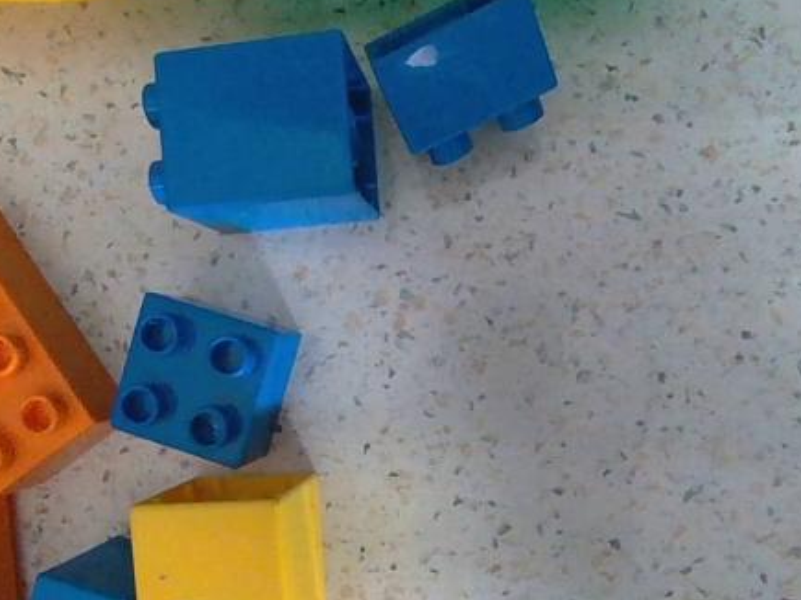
Q1. Which has less clearance from the photo's bottom edge, the yellow brick at pixel (231, 545) or the blue four-stud brick at pixel (205, 376)?
A1. the yellow brick

Q2. Scanning the photo from top to bottom, do you reach the yellow brick at pixel (231, 545) before the blue four-stud brick at pixel (205, 376)?
A2. no

